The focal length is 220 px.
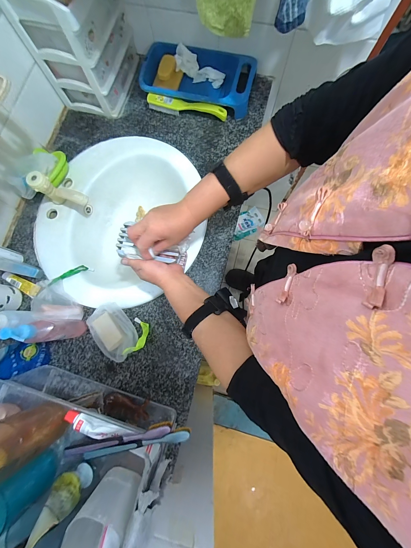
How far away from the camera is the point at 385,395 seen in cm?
12.3

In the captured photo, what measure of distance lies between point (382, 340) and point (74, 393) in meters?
0.605

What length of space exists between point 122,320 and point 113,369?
0.115m

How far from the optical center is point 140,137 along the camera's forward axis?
0.649 metres

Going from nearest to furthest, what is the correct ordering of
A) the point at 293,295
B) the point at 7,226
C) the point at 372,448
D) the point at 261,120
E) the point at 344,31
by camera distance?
the point at 372,448
the point at 293,295
the point at 344,31
the point at 7,226
the point at 261,120

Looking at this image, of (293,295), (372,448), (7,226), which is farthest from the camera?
(7,226)

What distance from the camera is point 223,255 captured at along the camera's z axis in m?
0.570

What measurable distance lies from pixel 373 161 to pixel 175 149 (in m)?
0.580

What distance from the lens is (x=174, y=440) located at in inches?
13.25

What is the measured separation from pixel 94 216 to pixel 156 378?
1.609 ft

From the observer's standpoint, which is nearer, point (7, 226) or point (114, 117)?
point (7, 226)

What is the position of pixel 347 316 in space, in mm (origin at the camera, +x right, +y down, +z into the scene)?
(97, 29, 151)

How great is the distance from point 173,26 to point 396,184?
84.3 centimetres

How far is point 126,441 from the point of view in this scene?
35.1 centimetres

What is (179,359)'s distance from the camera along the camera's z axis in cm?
52.4

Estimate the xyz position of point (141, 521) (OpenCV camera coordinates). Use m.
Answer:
(-0.073, 0.282, 0.251)

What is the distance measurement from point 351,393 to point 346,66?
88.7 cm

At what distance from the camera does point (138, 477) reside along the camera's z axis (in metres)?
0.354

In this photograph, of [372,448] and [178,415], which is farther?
[178,415]

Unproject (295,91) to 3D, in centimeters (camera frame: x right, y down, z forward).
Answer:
(29.3, -59.5, 71.9)

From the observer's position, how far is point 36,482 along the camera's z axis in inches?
13.05

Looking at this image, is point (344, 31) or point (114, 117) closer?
point (344, 31)

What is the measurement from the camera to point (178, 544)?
0.359 m
